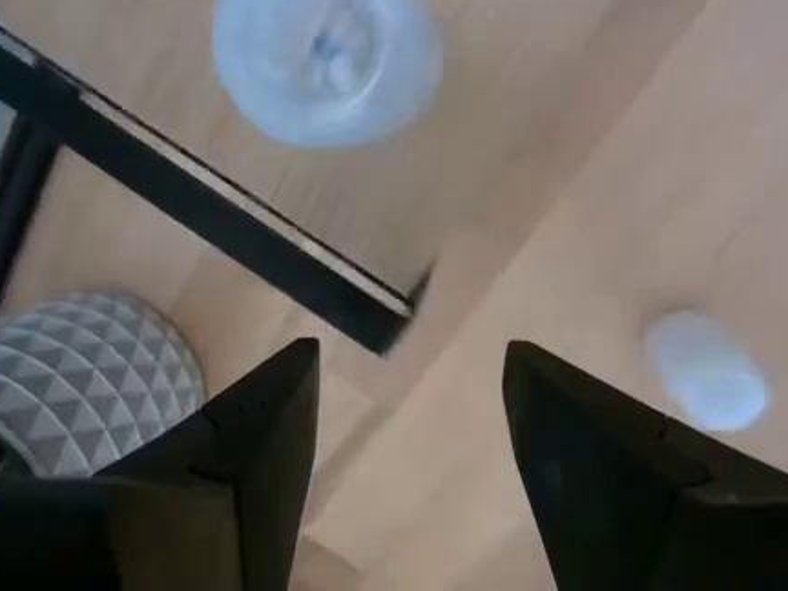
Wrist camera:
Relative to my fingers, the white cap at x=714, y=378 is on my right.
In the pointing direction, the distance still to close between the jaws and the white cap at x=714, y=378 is 11.0 cm.
